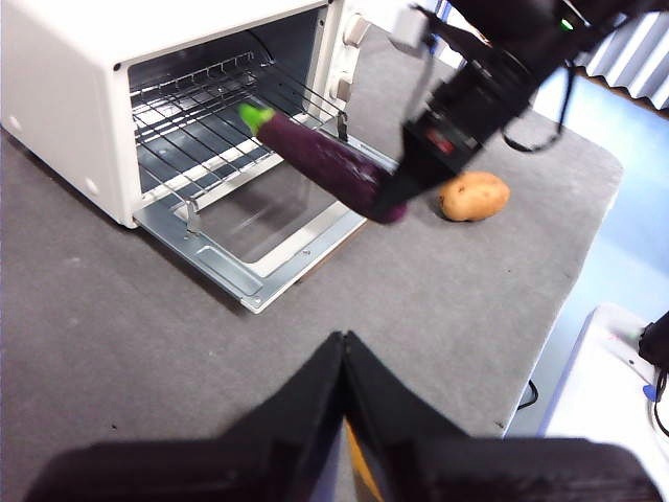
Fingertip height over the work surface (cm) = 28.4
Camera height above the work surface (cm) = 39.3
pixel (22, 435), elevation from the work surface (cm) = 0.0
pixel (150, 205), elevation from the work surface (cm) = 4.3
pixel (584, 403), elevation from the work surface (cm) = 0.0
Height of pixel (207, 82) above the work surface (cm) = 4.2
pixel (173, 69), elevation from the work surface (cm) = 5.7
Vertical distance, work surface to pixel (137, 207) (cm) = 4.7
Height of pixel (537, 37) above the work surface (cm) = 28.5
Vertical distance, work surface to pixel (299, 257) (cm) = 4.8
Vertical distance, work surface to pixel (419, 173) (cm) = 18.5
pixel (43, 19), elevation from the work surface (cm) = 20.2
